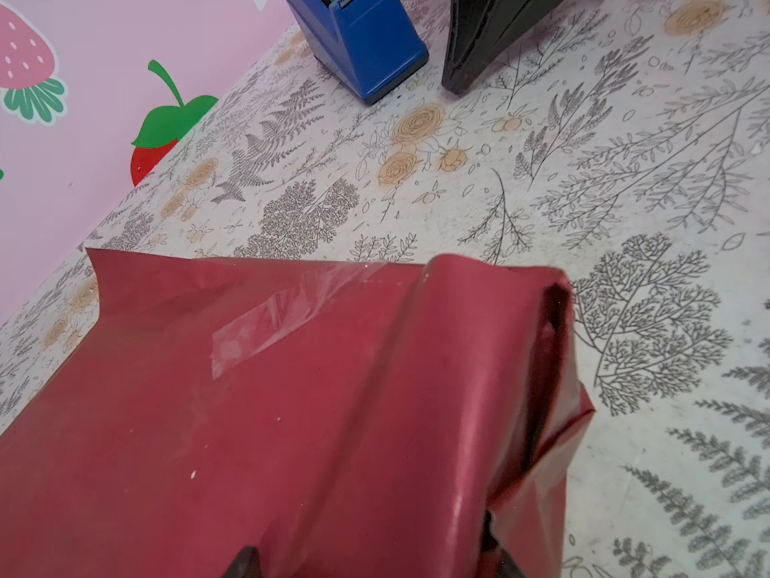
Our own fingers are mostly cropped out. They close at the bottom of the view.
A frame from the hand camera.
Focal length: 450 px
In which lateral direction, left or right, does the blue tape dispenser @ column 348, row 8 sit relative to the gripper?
left
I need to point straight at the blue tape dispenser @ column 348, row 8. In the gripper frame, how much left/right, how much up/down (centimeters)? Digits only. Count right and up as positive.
(-1.5, 12.7)
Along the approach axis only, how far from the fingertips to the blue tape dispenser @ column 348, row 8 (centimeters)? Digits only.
31.1
